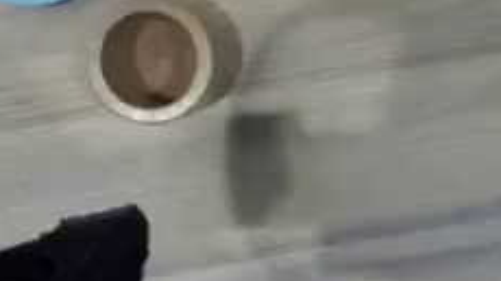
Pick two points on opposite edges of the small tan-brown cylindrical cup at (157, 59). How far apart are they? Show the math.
True span ≈ 7.5 cm
Edge pixels: (90, 59), (240, 59)
Span in the image = 240 - 90 = 150 px
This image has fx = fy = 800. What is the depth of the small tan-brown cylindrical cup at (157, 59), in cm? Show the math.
Distance from the camera = focal length × true span / span in the image = 800 × 7.5 / 150 = 40.0 cm
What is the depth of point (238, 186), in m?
0.426
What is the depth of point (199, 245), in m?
0.429
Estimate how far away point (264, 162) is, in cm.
42.5
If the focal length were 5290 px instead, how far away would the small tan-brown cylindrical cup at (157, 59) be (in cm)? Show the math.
Distance from the camera = focal length × true span / span in the image = 5290 × 7.5 / 150 = 264.5 cm
